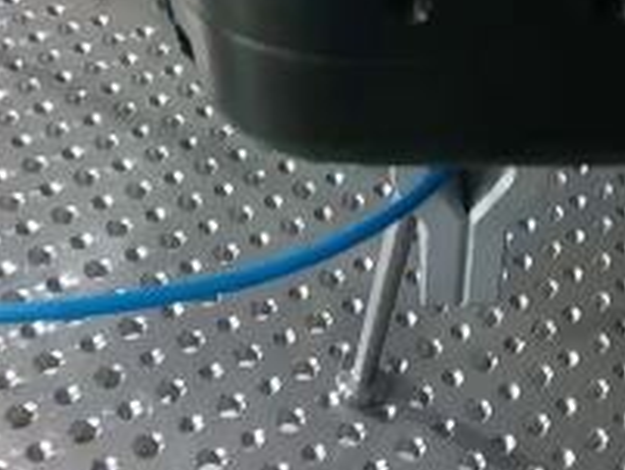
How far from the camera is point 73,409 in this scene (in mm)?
303

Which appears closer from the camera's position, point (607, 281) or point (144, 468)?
point (144, 468)

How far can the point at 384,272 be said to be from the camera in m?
0.269

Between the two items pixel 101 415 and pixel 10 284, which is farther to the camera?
pixel 10 284

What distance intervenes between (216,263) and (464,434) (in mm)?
108

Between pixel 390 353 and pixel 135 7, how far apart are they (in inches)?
8.31

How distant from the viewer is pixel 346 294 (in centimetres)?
34.1

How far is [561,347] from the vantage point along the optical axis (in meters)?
0.335

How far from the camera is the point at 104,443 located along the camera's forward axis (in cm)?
29.7

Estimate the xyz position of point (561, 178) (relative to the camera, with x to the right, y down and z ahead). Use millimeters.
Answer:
(105, -24, 393)

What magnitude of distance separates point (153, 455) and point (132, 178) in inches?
4.52

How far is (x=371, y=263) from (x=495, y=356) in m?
0.058

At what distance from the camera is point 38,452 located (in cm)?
29.6

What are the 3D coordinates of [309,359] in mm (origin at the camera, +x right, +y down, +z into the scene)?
(-1, 42, 323)

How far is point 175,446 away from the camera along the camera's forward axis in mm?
298

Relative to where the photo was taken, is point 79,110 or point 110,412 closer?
point 110,412

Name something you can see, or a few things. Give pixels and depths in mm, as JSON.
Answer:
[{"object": "thin post", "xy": [387, 312], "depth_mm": 284}]

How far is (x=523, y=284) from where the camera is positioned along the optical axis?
13.86 inches
